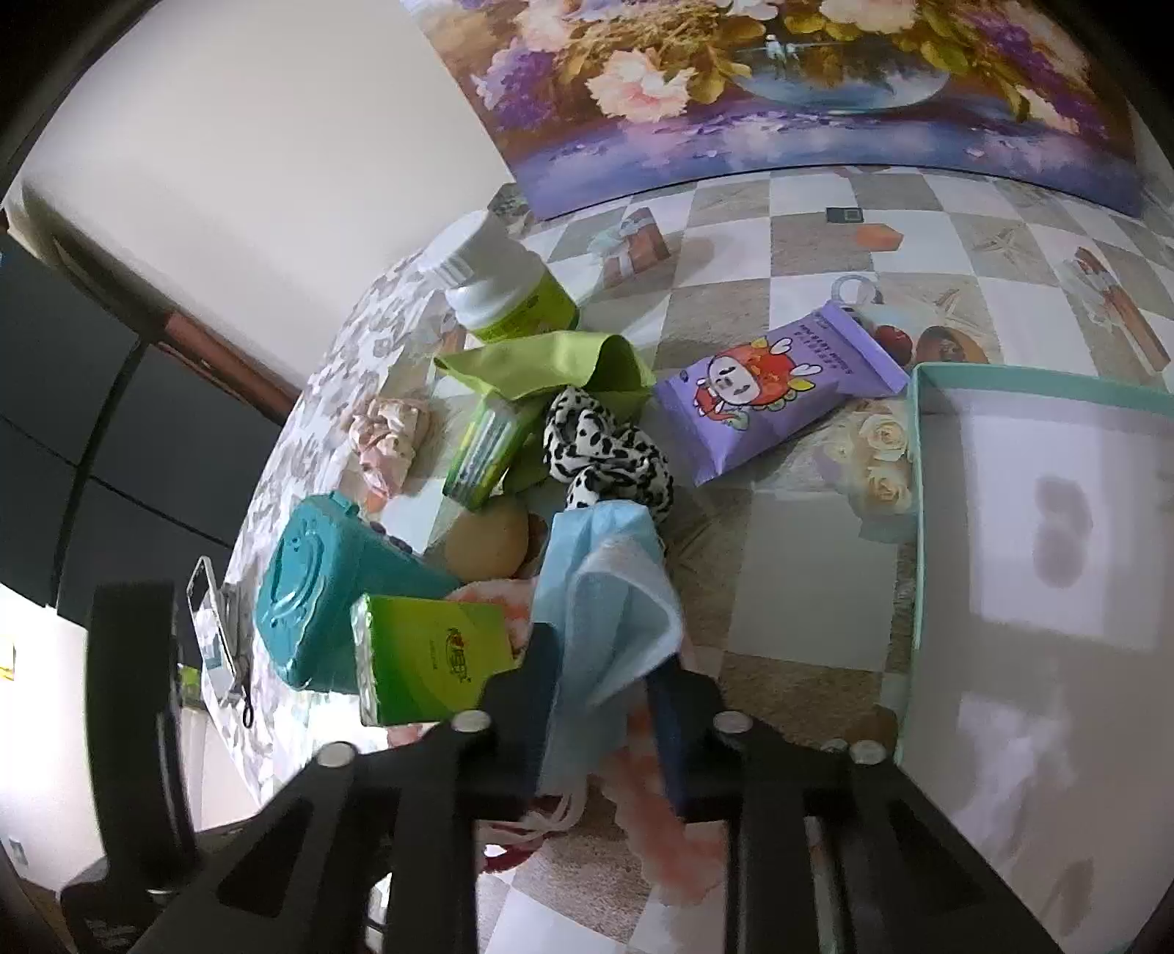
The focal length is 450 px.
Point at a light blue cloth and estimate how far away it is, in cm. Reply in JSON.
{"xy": [609, 601], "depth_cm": 11.2}
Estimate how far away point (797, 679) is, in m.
0.14
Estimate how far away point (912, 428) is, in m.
0.13
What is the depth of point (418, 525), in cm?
27.2
